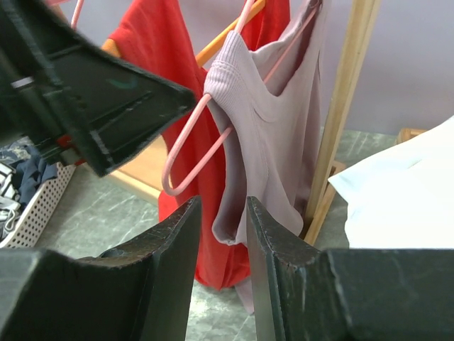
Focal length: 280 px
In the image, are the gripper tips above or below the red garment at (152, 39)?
below

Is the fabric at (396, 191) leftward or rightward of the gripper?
right

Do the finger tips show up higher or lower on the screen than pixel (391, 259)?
higher

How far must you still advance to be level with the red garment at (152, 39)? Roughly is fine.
11 cm

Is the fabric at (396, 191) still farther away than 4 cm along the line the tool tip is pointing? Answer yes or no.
no

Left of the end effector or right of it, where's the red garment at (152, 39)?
left

